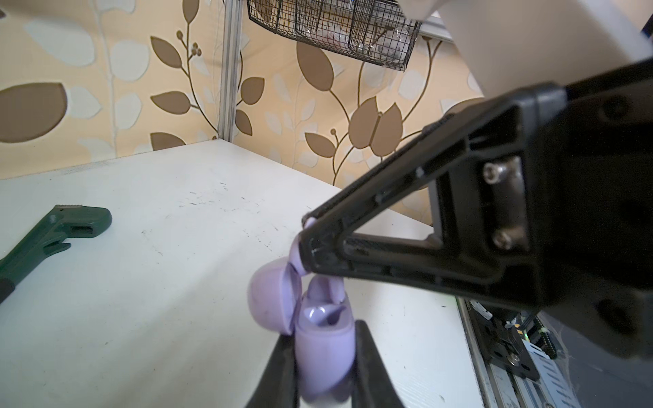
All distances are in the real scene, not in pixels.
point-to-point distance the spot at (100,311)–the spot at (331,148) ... 59.2 cm
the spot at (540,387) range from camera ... 29.0 cm
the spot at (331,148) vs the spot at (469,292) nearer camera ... The spot at (469,292)
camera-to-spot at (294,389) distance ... 7.0 cm
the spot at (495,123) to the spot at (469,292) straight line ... 5.2 cm
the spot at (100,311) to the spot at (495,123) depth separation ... 15.7 cm
